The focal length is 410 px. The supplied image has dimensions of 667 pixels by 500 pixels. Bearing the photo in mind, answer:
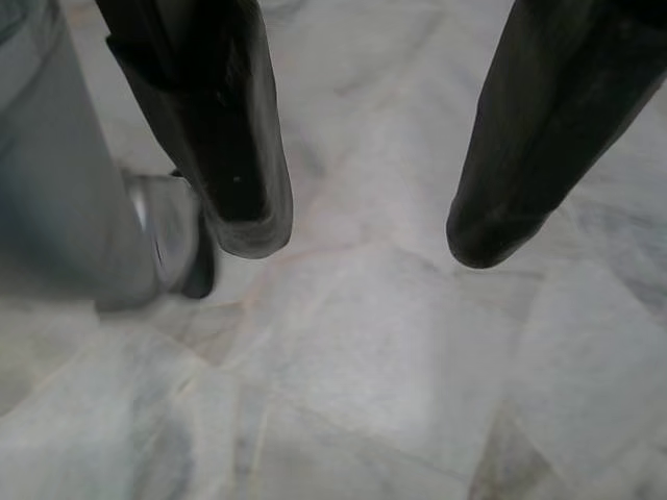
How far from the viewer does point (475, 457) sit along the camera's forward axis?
624mm

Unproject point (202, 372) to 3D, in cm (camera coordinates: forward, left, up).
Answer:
(58.5, 19.0, -17.1)

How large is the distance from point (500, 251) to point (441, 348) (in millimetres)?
574

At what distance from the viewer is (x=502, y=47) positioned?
75 mm

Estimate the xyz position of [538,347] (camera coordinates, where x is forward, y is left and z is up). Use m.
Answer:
(0.656, -0.326, -0.152)

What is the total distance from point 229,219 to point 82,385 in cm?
63.0

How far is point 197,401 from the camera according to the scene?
22.86 inches

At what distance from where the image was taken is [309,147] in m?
0.63

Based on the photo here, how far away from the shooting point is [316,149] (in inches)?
24.98

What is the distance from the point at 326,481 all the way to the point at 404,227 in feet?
1.29

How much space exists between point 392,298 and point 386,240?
9.0 centimetres

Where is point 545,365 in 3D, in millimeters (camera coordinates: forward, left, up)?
(655, -338, -181)

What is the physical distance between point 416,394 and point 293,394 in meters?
0.18

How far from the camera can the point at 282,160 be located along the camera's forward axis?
8.9cm

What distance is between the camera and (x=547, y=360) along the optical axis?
2.154ft

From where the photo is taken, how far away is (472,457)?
0.62 metres

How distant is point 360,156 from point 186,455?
0.51 metres

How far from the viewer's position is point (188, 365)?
0.58 m
